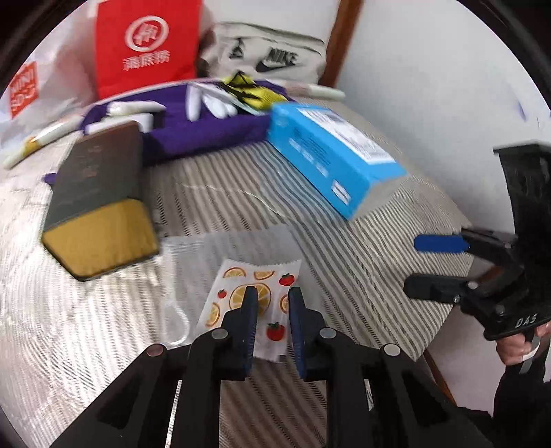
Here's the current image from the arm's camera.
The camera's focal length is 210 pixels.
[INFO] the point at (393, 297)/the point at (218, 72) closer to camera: point at (393, 297)
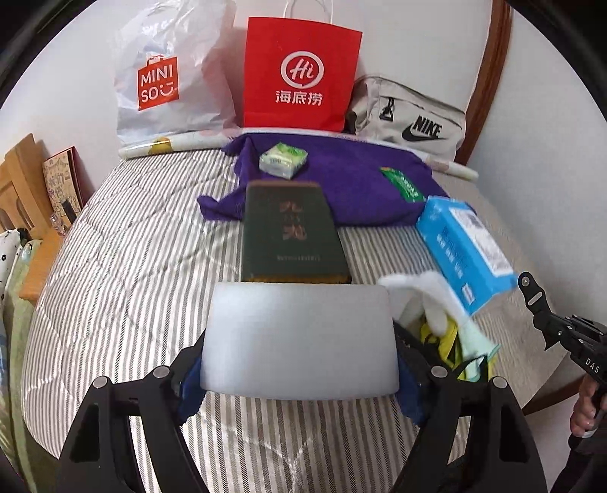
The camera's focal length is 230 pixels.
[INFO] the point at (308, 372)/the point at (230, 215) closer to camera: point at (308, 372)
